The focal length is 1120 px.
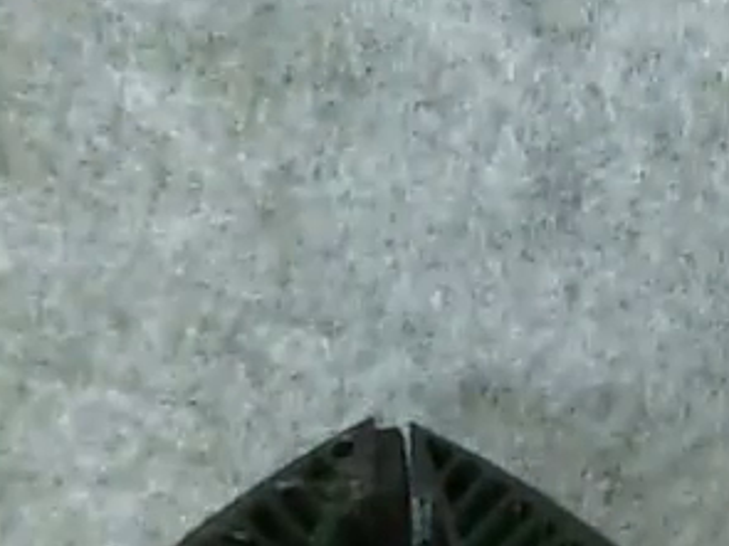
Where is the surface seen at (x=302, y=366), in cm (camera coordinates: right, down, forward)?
(-0.7, 1.1, 13.6)

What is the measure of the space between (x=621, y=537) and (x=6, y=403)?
0.245ft

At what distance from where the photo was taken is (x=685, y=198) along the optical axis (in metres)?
0.14

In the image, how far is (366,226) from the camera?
138mm

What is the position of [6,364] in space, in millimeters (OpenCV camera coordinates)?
(-42, 11, 137)

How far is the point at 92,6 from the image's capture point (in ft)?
0.47

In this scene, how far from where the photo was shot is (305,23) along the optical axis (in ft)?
0.46

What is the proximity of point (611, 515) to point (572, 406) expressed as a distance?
14 millimetres

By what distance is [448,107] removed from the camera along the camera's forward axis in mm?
139

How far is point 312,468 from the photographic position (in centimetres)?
12.0

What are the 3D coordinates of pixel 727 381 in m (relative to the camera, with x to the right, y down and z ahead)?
(0.045, 0.013, 0.134)

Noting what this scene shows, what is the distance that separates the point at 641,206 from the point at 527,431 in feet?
0.10

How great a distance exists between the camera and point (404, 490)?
0.12 metres

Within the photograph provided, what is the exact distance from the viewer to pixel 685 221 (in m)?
0.14

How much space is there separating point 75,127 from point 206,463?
43mm

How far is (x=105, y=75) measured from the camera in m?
0.14

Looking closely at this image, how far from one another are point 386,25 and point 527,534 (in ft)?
0.21

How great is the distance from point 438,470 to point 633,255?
38 mm
